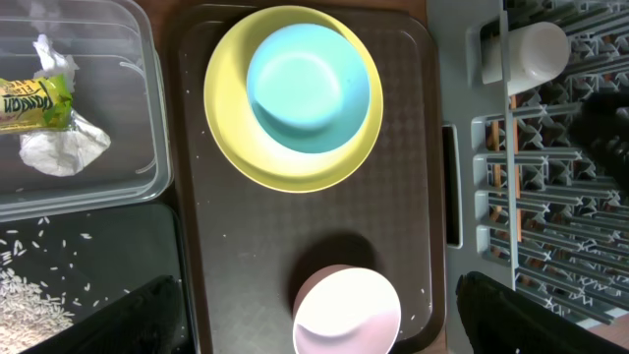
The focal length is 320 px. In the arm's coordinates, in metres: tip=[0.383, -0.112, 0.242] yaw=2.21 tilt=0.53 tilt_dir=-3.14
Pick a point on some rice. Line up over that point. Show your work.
Rice: at (33, 318)
Where the gripper would land: (236, 200)
Error right in the picture: about -0.176 m
Error up in the picture: about -0.102 m
Picture right, in the arm's axes = (cos(yaw), sin(yaw)) = (cos(2.21), sin(2.21)) = (-0.597, 0.803)
Picture up, in the arm's axes = (-sin(yaw), cos(yaw)) = (-0.803, -0.597)
Move = error right * picture right + error up * picture up = -0.176 * (-0.597, 0.803) + (-0.102) * (-0.803, -0.597) = (0.187, -0.080) m
Goal = tip + move = (0.383, -0.112) + (0.187, -0.080) = (0.570, -0.192) m
Distance to move = sqrt(0.187^2 + (-0.080)^2) = 0.203 m
Already lined up (within 0.02 m)? 0.203 >= 0.02, so no
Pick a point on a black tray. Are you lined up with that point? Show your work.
Black tray: at (265, 234)
Where the gripper would land: (236, 200)
Error right in the picture: about 0.031 m
Error up in the picture: about -0.038 m
Picture right, in the arm's axes = (cos(yaw), sin(yaw)) = (cos(2.21), sin(2.21)) = (-0.597, 0.803)
Picture up, in the arm's axes = (-sin(yaw), cos(yaw)) = (-0.803, -0.597)
Move = error right * picture right + error up * picture up = 0.031 * (-0.597, 0.803) + (-0.038) * (-0.803, -0.597) = (0.012, 0.048) m
Goal = tip + move = (0.383, -0.112) + (0.012, 0.048) = (0.395, -0.064) m
Distance to move = sqrt(0.012^2 + 0.048^2) = 0.049 m
Lined up (within 0.02 m)? 0.049 >= 0.02, so no
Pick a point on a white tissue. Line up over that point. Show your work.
White tissue: at (57, 152)
Where the gripper would land: (236, 200)
Error right in the picture: about -0.143 m
Error up in the picture: about 0.044 m
Picture right, in the arm's axes = (cos(yaw), sin(yaw)) = (cos(2.21), sin(2.21)) = (-0.597, 0.803)
Picture up, in the arm's axes = (-sin(yaw), cos(yaw)) = (-0.803, -0.597)
Move = error right * picture right + error up * picture up = -0.143 * (-0.597, 0.803) + 0.044 * (-0.803, -0.597) = (0.050, -0.141) m
Goal = tip + move = (0.383, -0.112) + (0.050, -0.141) = (0.433, -0.253) m
Distance to move = sqrt(0.050^2 + (-0.141)^2) = 0.150 m
Already lined up (within 0.02 m)? 0.150 >= 0.02, so no
